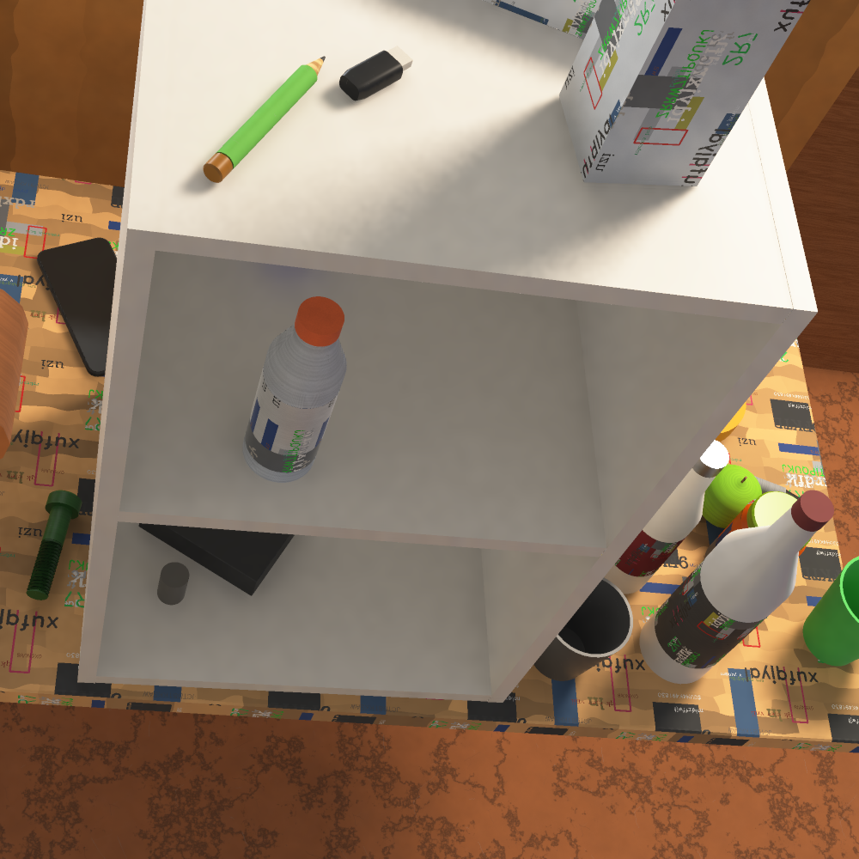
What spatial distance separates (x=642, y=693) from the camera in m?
1.379

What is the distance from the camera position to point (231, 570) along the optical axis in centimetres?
129.5

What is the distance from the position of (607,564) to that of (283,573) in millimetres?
367

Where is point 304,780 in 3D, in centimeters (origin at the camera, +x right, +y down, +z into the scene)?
(-18.7, 52.5, 212.5)

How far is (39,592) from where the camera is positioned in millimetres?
1257

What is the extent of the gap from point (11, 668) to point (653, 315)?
639 mm

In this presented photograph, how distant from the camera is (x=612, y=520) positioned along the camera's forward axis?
1060 mm

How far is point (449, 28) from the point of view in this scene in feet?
2.839

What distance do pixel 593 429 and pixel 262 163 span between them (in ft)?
1.429

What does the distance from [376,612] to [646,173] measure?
62.8 centimetres

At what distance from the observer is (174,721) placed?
2123 mm

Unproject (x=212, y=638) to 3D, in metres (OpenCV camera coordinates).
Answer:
(-0.196, 0.189, 1.283)

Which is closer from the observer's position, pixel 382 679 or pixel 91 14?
pixel 382 679

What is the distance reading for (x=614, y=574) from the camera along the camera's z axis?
1409 millimetres

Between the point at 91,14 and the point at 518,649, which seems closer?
the point at 518,649

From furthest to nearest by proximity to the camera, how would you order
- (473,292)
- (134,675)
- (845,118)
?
(845,118) > (134,675) > (473,292)

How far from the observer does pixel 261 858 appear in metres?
2.050
